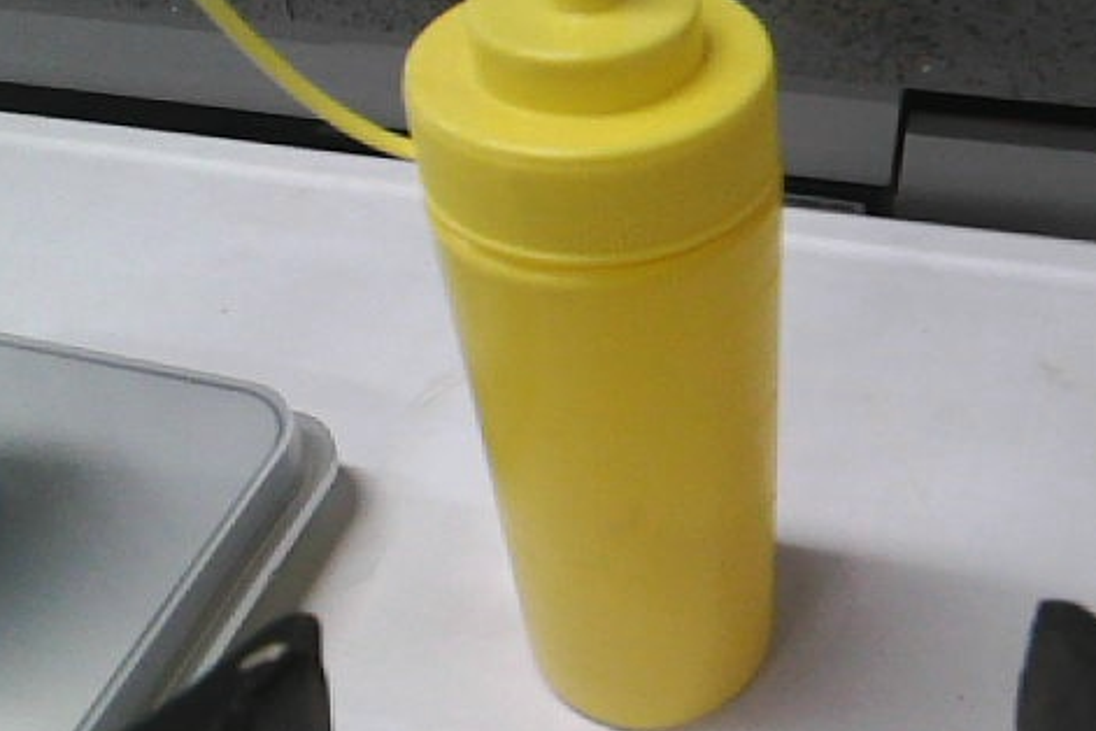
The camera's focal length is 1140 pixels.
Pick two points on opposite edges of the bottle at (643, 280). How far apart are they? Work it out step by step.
Physical size ≈ 5.7 cm
Edges: (456, 320), (780, 251)
Size in pixels = √((780 - 456)² + (320 - 251)²) = 331 px
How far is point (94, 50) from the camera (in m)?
0.472
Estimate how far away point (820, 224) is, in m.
0.420
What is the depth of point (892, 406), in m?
0.353
